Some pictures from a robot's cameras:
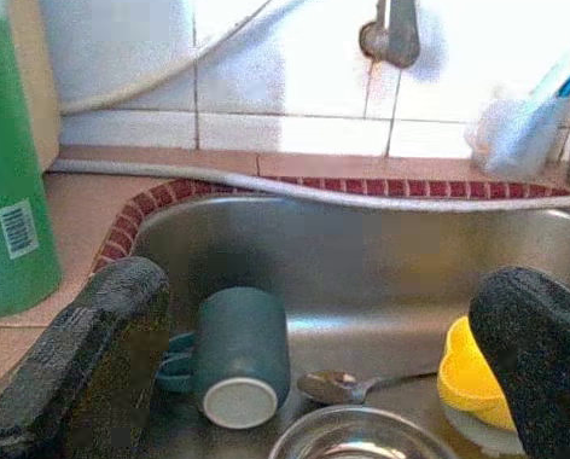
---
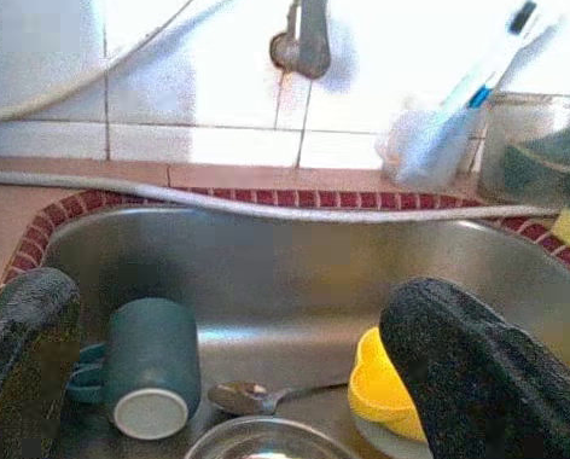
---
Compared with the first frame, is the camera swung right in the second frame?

yes

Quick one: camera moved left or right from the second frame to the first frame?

left

